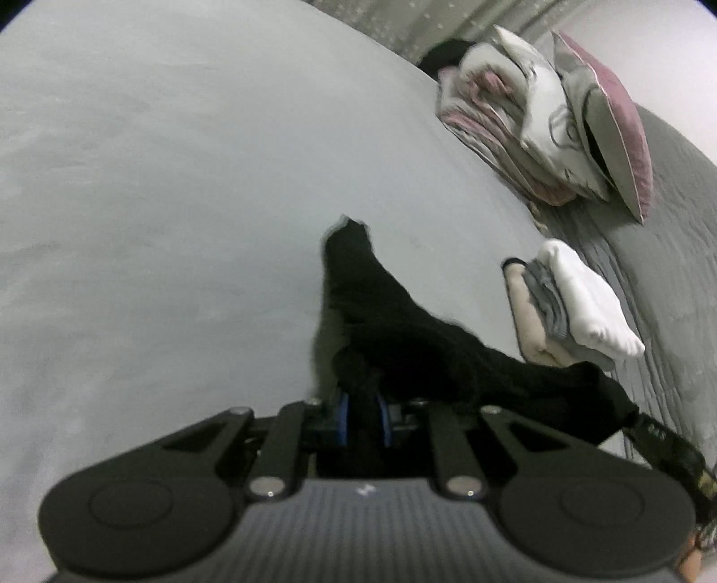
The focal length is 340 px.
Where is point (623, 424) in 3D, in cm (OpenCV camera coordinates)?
(22.1, 10.2, 21.3)

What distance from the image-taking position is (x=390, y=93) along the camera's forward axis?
67.1 cm

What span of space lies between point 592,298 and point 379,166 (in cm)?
34.7

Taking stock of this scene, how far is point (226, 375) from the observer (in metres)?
0.190

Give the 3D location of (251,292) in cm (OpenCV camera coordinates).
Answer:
(-8.3, -1.1, 22.8)

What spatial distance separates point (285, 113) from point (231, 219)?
21.6 cm

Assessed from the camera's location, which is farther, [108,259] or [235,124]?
[235,124]

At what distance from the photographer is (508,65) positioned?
699 millimetres

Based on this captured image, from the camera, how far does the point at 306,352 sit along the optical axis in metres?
0.233

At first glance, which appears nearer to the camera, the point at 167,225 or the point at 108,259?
the point at 108,259

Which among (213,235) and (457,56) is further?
(457,56)

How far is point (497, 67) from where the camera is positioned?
686 millimetres

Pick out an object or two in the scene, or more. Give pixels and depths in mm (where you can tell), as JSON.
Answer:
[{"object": "black garment", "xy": [403, 332]}, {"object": "grey bed", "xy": [157, 202], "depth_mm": 208}]

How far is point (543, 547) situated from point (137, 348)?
0.206 m

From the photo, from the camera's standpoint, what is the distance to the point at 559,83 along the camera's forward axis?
711 mm

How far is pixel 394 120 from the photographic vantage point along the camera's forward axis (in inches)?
22.57

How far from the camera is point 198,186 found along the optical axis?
23.9 centimetres

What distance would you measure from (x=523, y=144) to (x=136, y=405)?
2.955 ft
